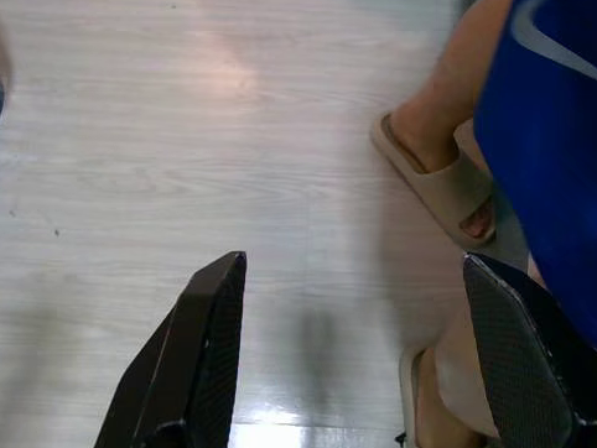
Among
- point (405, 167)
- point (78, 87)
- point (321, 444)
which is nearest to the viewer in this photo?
point (321, 444)

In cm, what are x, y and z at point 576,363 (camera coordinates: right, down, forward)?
(4.2, 2.1, 7.5)

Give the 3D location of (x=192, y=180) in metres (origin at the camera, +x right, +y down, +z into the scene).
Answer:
(-0.169, -0.071, 0.805)

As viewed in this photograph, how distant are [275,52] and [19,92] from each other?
444mm

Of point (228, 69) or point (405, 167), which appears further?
point (228, 69)

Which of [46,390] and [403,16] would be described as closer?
[46,390]

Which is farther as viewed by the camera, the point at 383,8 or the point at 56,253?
the point at 383,8

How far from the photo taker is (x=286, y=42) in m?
0.88

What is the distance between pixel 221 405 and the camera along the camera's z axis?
3.37 inches

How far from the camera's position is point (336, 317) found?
0.72 m

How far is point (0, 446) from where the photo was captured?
2.250ft

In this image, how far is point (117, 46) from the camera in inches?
34.93

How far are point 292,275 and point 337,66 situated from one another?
1.233 ft

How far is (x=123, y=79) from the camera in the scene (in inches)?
34.15

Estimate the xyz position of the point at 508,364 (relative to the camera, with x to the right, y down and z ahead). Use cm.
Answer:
(3.7, 2.5, 8.9)

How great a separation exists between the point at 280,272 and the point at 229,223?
112 mm

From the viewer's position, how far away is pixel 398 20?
2.905 ft

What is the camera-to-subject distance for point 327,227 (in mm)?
770

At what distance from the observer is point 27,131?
2.762 ft

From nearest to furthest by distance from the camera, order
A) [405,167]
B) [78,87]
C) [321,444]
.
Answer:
[321,444] → [405,167] → [78,87]

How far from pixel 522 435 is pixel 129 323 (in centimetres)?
71.3

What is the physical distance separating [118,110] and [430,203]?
1.758 ft

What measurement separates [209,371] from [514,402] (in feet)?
0.17
